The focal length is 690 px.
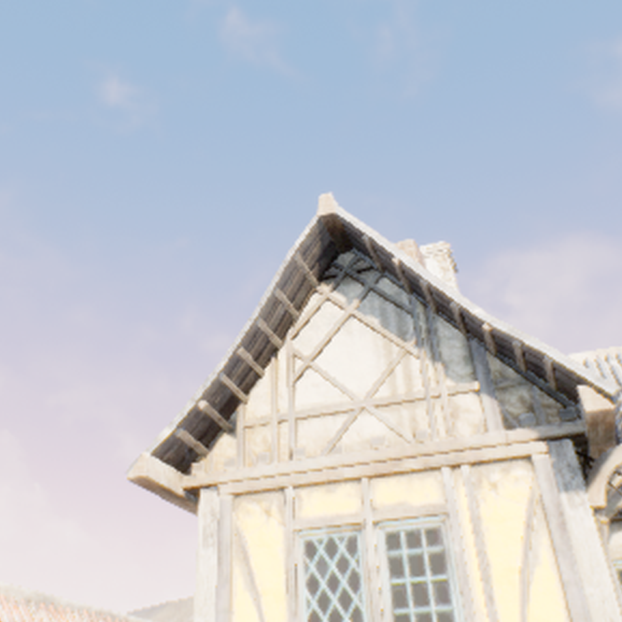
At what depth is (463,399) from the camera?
25.6 feet

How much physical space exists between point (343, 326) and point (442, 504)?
92.2 inches

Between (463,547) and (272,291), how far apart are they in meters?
3.30

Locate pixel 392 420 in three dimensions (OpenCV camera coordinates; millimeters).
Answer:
(875, 1133, 7969)

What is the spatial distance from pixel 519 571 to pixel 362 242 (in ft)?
12.5

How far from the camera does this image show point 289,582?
757 cm

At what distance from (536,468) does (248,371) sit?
332 cm

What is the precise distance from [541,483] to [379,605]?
195 centimetres

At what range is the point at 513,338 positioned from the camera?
7161 mm

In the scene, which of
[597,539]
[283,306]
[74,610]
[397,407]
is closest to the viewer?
[597,539]

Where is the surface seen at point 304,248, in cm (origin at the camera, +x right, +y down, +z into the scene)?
(-10, -82, 848)

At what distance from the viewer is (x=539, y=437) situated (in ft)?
24.1

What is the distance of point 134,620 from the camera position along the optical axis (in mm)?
12463

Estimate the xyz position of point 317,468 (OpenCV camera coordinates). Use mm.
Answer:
(43, 1639, 7942)

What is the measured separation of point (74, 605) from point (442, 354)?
699 centimetres

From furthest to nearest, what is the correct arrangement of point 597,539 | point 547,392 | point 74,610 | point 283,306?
point 74,610, point 283,306, point 547,392, point 597,539

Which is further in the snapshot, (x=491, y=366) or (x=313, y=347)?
(x=313, y=347)

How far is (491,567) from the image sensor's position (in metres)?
7.08

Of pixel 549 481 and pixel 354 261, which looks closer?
pixel 549 481

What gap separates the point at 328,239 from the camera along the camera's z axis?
8.82 meters

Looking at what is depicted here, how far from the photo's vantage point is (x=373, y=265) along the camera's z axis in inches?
350

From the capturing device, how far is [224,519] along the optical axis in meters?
8.09

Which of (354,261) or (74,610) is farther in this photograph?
(74,610)
